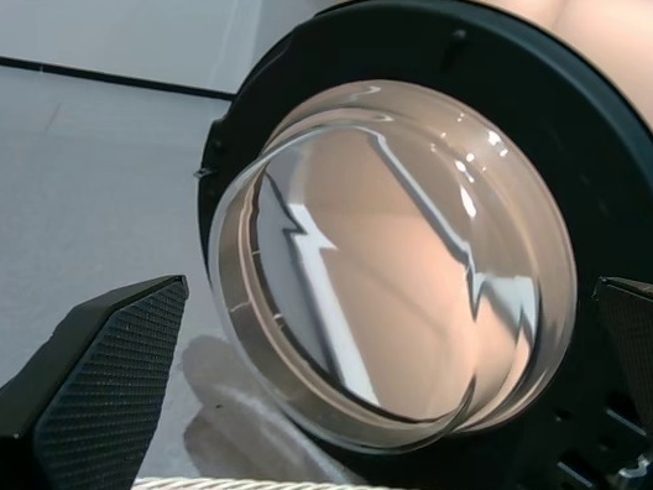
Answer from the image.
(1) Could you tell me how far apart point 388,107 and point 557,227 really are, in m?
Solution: approx 0.124 m
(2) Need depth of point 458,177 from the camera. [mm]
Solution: Point 458,177 sits about 287 mm away.
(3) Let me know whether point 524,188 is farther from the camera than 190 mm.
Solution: Yes
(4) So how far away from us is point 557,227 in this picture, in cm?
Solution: The depth is 27.6 cm.
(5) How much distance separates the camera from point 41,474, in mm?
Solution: Its depth is about 61 mm.
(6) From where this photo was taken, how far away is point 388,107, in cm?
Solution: Depth: 30.1 cm.
